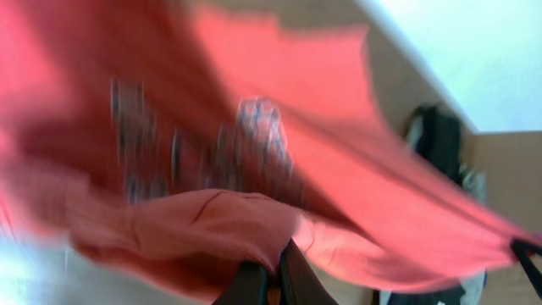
Depth to pixel (475, 27), please. Roughly is fine.
Its depth is about 0.57 m.

Depth to pixel (479, 80), please. Roughly is fine.
Its depth is about 0.73 m.

Depth to pixel (510, 30), please. Roughly is fine.
Its depth is about 0.56 m.

Depth to pixel (429, 80), please. Roughly is fine.
Its depth is about 0.76 m.

Depth to pixel (528, 166), please. Roughly is fine.
Its depth is about 0.89 m.

Depth to pixel (517, 76), please. Roughly is fine.
Its depth is about 0.67 m.

Where along the depth axis is pixel (464, 74), counting from the camera? Roughly is fine.
0.72 m from the camera.

